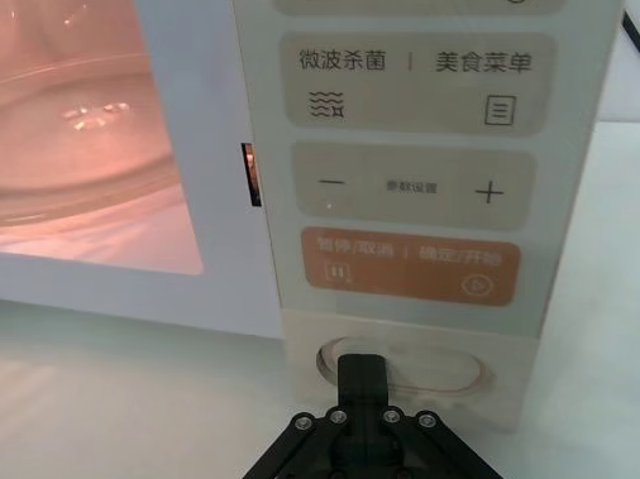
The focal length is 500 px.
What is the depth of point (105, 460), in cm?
18.8
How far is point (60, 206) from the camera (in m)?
0.243
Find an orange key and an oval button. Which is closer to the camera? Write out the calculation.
Orange key: pixel (411, 264), depth ~ 13.8 cm
Oval button: pixel (438, 370), depth ~ 16.1 cm
Depths: 13.8 < 16.1
Closer: orange key
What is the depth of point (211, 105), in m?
0.125
